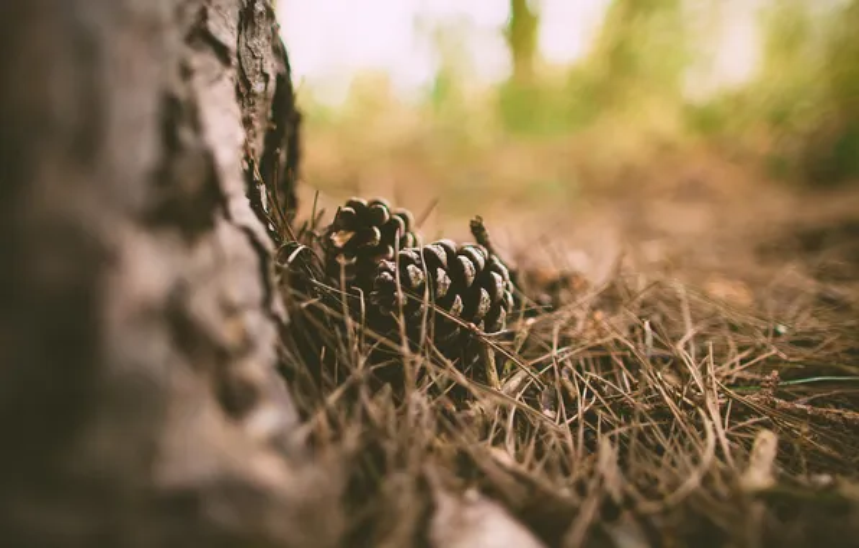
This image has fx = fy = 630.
[request] How broad is the brown pine cone @ (446, 289)? In cm, please.
[reply] About 4.6 centimeters across.
[request] Along the viewing direction, how far away is the brown pine cone @ (446, 289)? In cm, please.
[reply] Roughly 26.9 centimeters.
